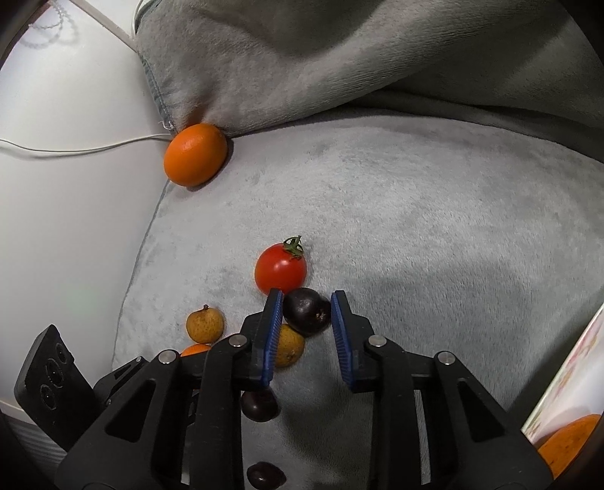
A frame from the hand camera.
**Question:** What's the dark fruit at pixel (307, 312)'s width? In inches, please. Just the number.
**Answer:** 1.1

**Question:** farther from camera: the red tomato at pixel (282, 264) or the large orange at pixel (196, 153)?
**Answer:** large orange

